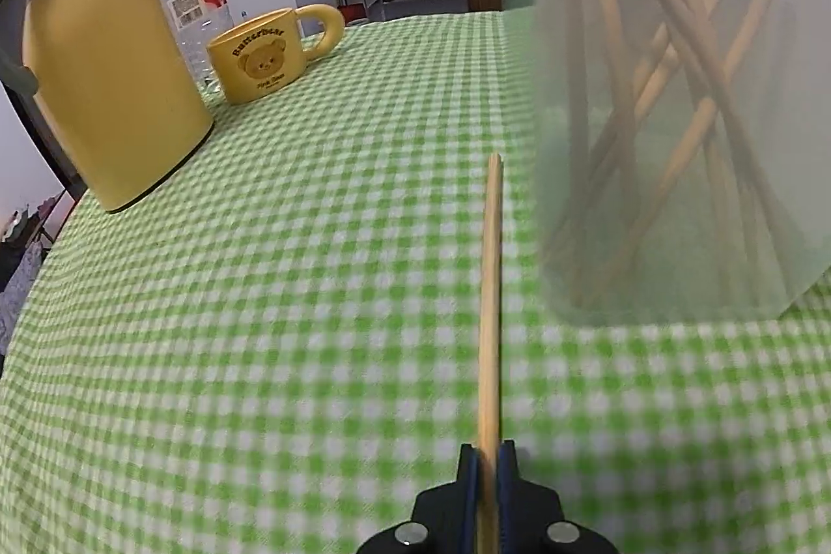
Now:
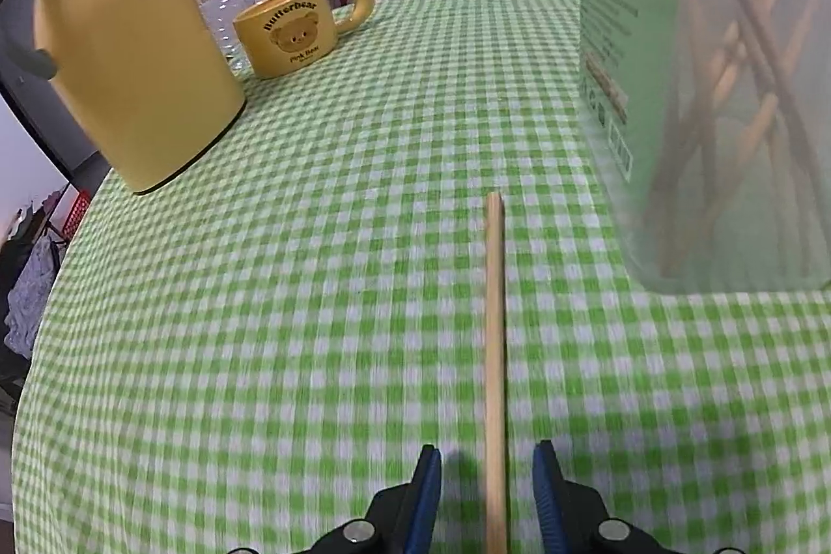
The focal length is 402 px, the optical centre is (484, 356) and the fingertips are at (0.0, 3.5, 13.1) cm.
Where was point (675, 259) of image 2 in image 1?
[590, 288]
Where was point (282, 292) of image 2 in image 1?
[249, 315]
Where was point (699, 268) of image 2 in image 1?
[622, 297]
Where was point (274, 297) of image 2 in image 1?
[240, 320]
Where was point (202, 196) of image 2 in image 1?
[170, 216]
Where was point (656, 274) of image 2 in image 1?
[568, 304]
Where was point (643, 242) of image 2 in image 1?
[553, 271]
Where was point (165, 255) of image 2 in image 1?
[133, 273]
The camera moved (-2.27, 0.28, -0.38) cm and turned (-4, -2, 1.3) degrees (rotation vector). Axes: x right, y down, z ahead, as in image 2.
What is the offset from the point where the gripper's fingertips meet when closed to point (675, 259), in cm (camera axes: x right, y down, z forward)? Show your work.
Same point in image 1: (590, 288)
Lens distortion: too large to triangulate
Depth by eye: about 14.0 cm
Right of the camera: about 7.4 cm
Down from the camera: about -3.7 cm
Offset = (right, down, depth) - fingertips = (7.4, -3.7, 14.0) - (0.0, 3.5, 13.1) = (7.4, -7.2, 0.9) cm
Between the fingers? no
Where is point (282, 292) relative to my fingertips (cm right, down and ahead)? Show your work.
Same point in image 1: (249, 315)
Lens distortion: too large to triangulate
Depth by eye: about 17.5 cm
Right of the camera: about -9.7 cm
Down from the camera: about -3.1 cm
Offset = (right, down, depth) - fingertips = (-9.7, -3.1, 17.5) - (0.0, 3.5, 13.1) = (-9.7, -6.6, 4.4) cm
Between the fingers? no
